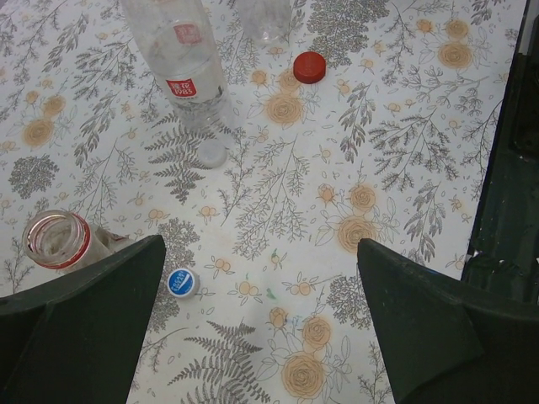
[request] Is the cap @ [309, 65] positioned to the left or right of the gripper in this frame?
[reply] Right.
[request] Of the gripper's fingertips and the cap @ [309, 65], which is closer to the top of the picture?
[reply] The cap @ [309, 65].
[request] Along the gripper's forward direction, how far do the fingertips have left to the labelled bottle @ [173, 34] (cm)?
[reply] Approximately 19.2 cm.
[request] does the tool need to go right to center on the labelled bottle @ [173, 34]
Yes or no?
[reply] No.
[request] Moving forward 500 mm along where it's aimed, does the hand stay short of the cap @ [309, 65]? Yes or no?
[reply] No.
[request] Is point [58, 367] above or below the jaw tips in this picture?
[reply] Below.
